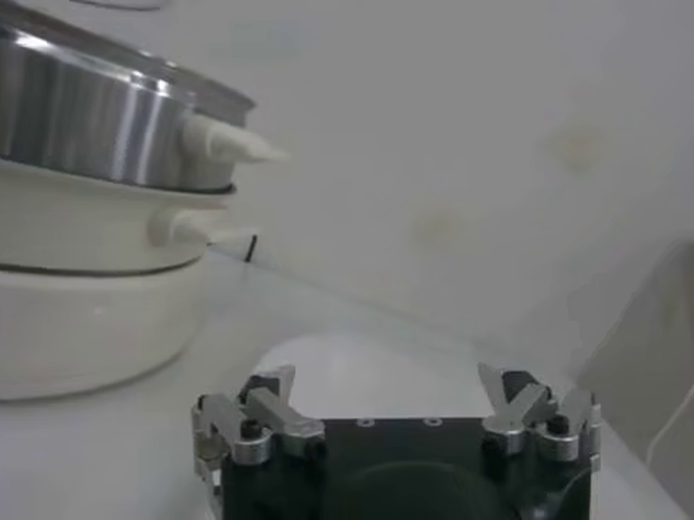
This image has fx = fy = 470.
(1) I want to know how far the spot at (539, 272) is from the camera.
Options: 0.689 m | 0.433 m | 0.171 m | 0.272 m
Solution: 0.689 m
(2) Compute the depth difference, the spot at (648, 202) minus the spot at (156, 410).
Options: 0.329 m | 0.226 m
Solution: 0.329 m
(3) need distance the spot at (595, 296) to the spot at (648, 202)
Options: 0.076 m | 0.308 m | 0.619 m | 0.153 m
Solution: 0.153 m
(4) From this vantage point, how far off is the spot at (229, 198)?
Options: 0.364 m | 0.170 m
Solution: 0.364 m
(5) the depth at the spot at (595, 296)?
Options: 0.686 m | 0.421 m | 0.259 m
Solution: 0.686 m
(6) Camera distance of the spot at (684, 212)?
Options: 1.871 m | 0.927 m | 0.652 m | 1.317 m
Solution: 0.652 m
